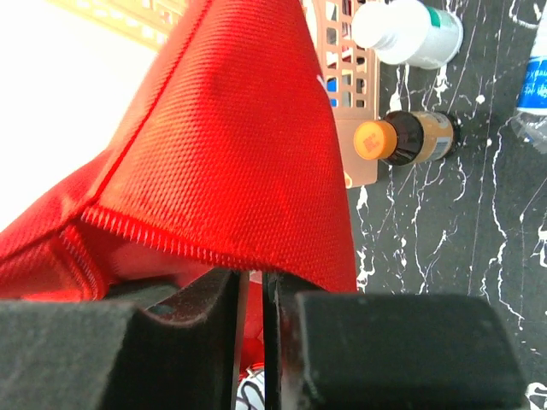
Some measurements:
- depth at the brown bottle seen at (410, 137): 0.25 meters.
- nearest to cam (point (113, 286)|point (494, 269)): Point (113, 286).
- nearer to lens (point (364, 118) / point (491, 98)): Point (491, 98).
- point (410, 194) observed depth: 0.34 meters.
